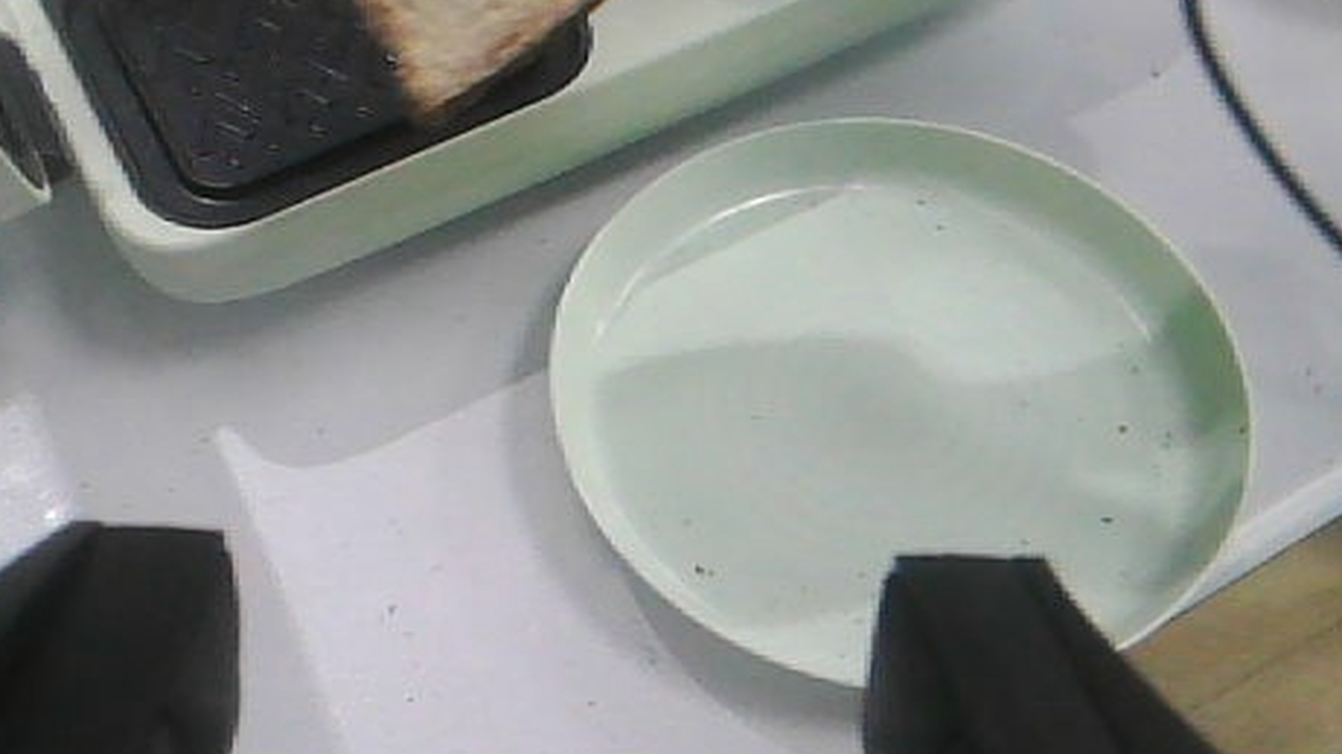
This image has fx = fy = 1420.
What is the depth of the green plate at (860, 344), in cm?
38.4
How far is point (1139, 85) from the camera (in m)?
0.475
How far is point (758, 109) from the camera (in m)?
0.473
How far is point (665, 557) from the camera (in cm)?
37.5
